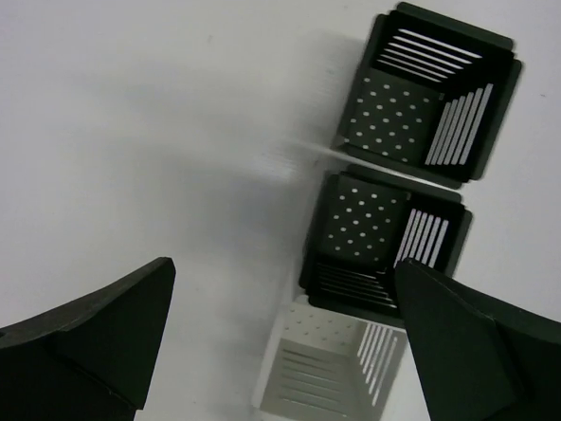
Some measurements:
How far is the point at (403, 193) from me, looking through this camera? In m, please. About 0.310 m
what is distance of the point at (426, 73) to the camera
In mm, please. About 268 mm
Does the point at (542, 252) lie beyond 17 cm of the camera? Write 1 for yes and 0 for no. 1
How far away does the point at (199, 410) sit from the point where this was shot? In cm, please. About 34.2 cm
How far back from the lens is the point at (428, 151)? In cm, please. About 29.0 cm
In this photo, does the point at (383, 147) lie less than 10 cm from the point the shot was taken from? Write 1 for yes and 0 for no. 0
